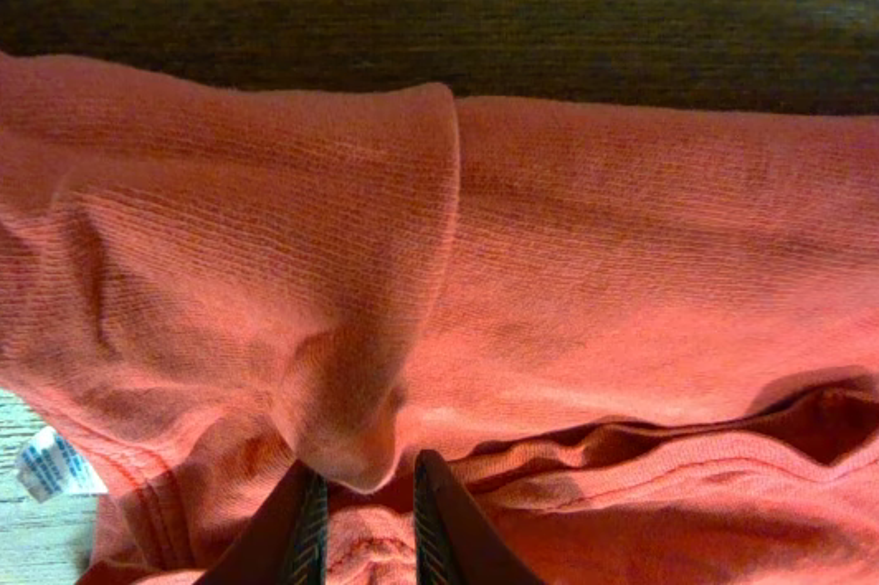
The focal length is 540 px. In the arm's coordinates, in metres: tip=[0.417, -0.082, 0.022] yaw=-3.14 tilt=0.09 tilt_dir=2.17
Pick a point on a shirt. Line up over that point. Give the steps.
Shirt: at (339, 437)
Where the gripper would land: (369, 478)
Offset right in the picture ≈ -0.005 m
Offset up in the picture ≈ 0.015 m
Picture right, in the arm's axes = (cos(yaw), sin(yaw)) = (cos(-3.14), sin(-3.14)) = (-1.000, -0.002)
Picture up, in the arm's axes = (-sin(yaw), cos(yaw)) = (0.002, -1.000)
Move = offset right · picture right + offset up · picture up = -0.005 · (-1.000, -0.002) + 0.015 · (0.002, -1.000) = (0.005, -0.015) m
Target = tip + move = (0.417, -0.082) + (0.005, -0.015) = (0.422, -0.097) m
Distance to move = √(0.005² + (-0.015)²) = 0.016 m
Lined up to begin with (within 0.02 m)? 0.016 < 0.02, so yes
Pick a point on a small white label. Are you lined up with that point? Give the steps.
Small white label: at (55, 466)
Where the gripper would land: (369, 478)
Offset right in the picture ≈ -0.065 m
Offset up in the picture ≈ -0.013 m, ignoring height (the point only appears above the landing spot because of the viewpoint)
Picture right, in the arm's axes = (cos(yaw), sin(yaw)) = (cos(-3.14), sin(-3.14)) = (-1.000, -0.002)
Picture up, in the arm's axes = (-sin(yaw), cos(yaw)) = (0.002, -1.000)
Move = offset right · picture right + offset up · picture up = -0.065 · (-1.000, -0.002) + (-0.013) · (0.002, -1.000) = (0.065, 0.013) m
Target = tip + move = (0.417, -0.082) + (0.065, 0.013) = (0.482, -0.069) m
Distance to move = √(0.065² + 0.013²) = 0.066 m
Lined up (within 0.02 m)? 0.066 ≥ 0.02, so no
